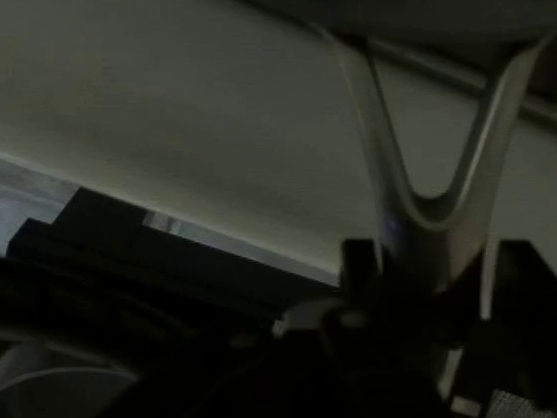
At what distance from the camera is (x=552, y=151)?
25.2cm

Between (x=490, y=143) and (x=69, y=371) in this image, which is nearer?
(x=490, y=143)

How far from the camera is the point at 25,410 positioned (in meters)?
0.471

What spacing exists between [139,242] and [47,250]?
0.061 m

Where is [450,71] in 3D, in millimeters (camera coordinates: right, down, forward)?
(56, -44, 237)

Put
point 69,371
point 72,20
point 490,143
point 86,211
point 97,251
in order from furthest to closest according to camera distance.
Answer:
point 86,211, point 97,251, point 69,371, point 72,20, point 490,143

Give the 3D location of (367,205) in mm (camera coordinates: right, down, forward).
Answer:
(31, -1, 252)

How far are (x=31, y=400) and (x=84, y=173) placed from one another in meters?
0.284

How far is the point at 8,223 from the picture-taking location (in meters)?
1.191

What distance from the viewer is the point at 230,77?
238 mm

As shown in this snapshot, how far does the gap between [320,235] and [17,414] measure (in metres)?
0.300

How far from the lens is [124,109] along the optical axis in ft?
0.787

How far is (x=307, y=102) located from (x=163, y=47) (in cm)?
4.8

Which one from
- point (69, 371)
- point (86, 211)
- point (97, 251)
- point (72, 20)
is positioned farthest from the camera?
point (86, 211)

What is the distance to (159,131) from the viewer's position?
242 mm

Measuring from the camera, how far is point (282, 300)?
1.505ft

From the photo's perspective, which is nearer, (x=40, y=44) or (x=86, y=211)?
(x=40, y=44)

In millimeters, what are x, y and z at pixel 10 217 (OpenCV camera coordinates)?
(-423, 15, 1187)

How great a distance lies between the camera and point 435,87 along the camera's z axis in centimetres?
24.1

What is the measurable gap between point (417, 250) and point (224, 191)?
109 millimetres

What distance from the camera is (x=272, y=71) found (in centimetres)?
23.8

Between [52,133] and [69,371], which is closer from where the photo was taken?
[52,133]
